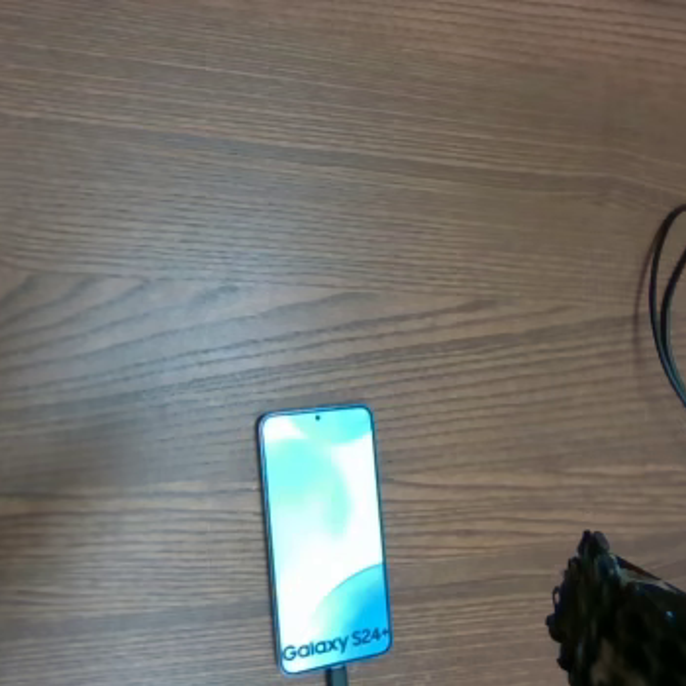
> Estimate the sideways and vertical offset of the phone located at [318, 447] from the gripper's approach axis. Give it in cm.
right 3.1 centimeters, down 15.4 centimeters
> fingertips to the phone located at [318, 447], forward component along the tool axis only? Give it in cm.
about 25.9 centimeters
